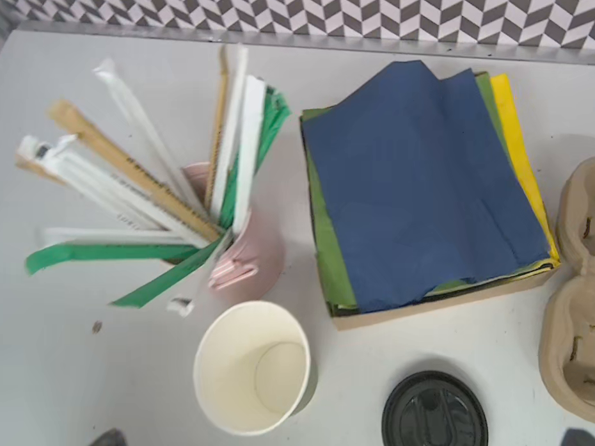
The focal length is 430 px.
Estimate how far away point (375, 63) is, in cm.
55.1
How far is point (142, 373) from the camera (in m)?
0.430
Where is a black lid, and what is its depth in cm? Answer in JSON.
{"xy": [432, 411], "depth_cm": 35.4}
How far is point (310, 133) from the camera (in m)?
0.435
